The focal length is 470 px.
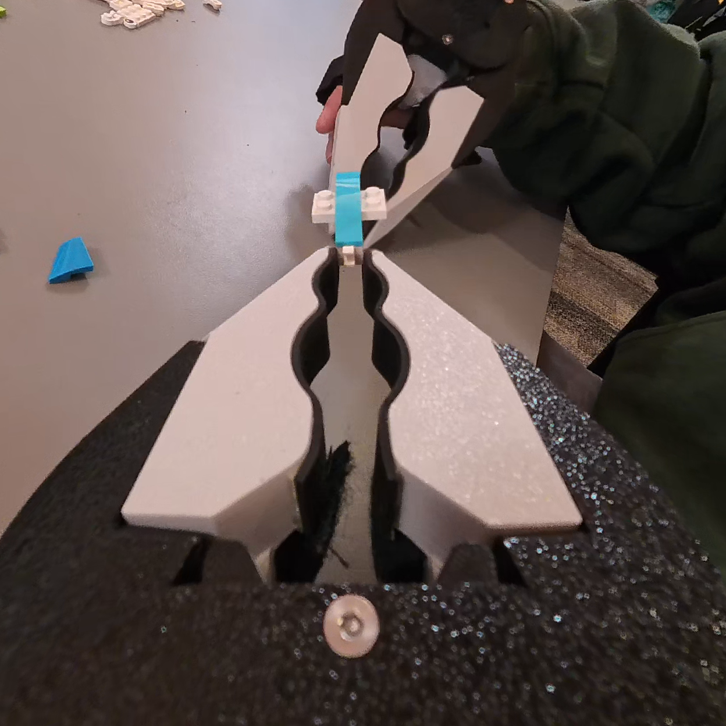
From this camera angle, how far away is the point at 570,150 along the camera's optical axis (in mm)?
326

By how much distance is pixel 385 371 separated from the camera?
10.8cm

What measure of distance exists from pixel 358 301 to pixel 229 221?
0.075m

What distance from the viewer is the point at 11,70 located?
218mm

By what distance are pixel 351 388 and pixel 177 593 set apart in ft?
0.480

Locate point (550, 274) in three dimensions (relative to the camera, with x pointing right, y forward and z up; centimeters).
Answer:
(12.8, 32.1, 6.5)

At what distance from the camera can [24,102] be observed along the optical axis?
210mm

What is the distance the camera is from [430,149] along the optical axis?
23.3 centimetres

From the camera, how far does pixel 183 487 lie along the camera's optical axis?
7.0cm

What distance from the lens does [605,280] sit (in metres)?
1.856

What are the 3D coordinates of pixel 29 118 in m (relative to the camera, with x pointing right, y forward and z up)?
(-0.161, 0.206, 0.119)

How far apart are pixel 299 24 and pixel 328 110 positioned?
0.769ft

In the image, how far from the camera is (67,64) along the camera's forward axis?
0.238 m

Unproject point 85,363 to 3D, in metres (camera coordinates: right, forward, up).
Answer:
(-0.095, 0.159, 0.002)

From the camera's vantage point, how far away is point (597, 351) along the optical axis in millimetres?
1526
